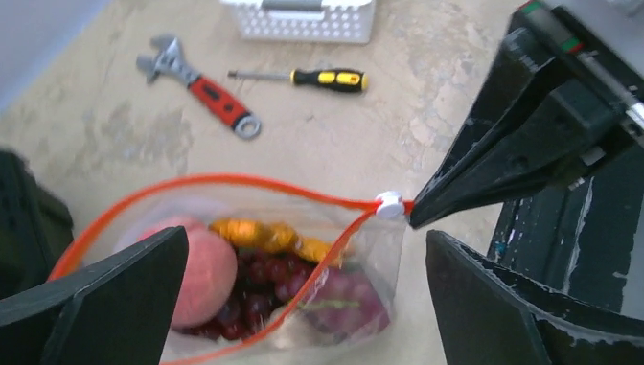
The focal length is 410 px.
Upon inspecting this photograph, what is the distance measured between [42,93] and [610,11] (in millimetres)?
716

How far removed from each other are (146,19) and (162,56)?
11.7 centimetres

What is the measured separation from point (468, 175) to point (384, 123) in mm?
320

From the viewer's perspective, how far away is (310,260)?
0.328 metres

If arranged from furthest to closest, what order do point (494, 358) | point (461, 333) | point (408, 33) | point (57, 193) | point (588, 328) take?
point (408, 33) > point (57, 193) > point (461, 333) > point (494, 358) > point (588, 328)

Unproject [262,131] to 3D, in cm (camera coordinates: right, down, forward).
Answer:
(-7.9, -6.7, 54.1)

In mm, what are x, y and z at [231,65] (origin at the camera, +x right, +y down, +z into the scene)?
(-133, -171, 600)

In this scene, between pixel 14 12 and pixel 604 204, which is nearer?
pixel 604 204

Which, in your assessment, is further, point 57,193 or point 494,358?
point 57,193

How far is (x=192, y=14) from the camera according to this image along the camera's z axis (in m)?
0.662

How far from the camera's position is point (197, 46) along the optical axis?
62.6 centimetres

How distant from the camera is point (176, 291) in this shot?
0.467 ft

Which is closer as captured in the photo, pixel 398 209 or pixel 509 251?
pixel 398 209

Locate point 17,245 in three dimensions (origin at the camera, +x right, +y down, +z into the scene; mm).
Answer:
(-267, 55, 363)

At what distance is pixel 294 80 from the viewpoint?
55.6 centimetres

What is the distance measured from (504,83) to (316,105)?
0.382m

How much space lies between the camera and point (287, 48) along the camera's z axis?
1.976 ft

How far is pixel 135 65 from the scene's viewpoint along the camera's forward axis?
62.5cm

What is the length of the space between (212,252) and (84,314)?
0.628 feet

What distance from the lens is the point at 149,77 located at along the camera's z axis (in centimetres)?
59.9

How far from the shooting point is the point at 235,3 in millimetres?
539

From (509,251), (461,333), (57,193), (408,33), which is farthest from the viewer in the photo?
(408,33)

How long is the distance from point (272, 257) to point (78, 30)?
60.0cm
